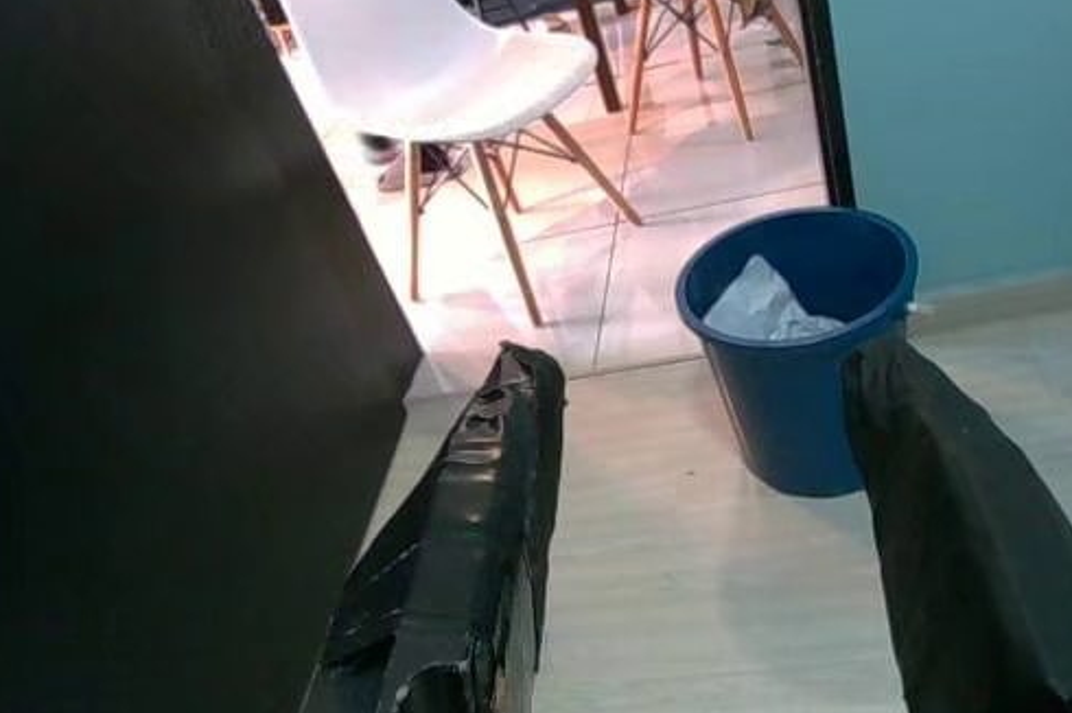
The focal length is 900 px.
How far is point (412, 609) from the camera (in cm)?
6.5
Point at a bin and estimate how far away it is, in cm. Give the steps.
Pixel: (841, 248)
Edge pixels: (748, 462), (816, 209)
Span in pixels = sqrt((816 - 748)^2 + (462 - 209)^2) = 262 px
True span ≈ 33.3 cm
Depth = focal length * true span / span in pixels = 900 * 33.3 / 262 = 114.4 cm
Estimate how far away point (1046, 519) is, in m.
0.07
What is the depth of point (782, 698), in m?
0.91
